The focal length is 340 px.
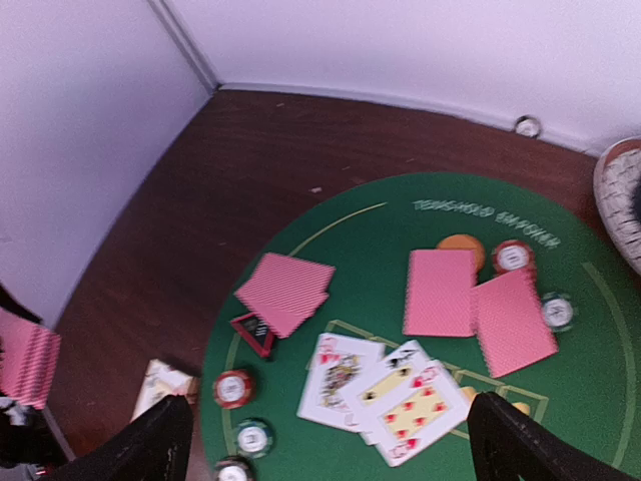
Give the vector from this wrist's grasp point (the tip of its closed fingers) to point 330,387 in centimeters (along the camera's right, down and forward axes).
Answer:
(0.3, 8.8, 21.3)

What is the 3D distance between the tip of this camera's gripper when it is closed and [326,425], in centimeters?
23.1

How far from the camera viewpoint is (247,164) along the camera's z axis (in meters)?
0.49

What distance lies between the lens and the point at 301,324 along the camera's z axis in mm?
346

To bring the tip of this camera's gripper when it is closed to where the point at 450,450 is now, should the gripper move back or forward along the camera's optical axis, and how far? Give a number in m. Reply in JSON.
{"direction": "forward", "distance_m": 0.153}

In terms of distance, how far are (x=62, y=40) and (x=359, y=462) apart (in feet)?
2.38

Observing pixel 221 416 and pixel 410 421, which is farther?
pixel 221 416

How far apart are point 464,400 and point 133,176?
0.67 meters

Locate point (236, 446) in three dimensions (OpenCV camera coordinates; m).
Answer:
(-0.091, 0.214, 0.296)

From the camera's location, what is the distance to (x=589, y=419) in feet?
0.70

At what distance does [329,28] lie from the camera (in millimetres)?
437

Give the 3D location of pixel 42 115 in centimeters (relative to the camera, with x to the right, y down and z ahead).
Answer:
(-47.8, -20.7, 40.8)

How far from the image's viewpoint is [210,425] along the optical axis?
316 millimetres

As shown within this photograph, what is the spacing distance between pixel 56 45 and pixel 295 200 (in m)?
0.50

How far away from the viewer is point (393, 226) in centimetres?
37.0

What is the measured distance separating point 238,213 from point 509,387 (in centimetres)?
38.3

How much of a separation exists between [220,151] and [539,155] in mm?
475

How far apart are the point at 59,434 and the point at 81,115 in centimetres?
54.1

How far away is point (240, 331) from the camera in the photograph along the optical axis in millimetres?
351

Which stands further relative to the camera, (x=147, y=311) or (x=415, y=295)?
(x=147, y=311)

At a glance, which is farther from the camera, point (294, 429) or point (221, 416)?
point (221, 416)

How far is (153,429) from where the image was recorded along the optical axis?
7.3 cm

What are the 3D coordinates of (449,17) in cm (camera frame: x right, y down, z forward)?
(14.9, -26.6, 33.2)

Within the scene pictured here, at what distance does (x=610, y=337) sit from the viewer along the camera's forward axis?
239mm

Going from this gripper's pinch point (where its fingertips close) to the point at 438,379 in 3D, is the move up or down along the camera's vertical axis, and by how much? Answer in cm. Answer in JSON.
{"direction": "down", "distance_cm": 7.4}
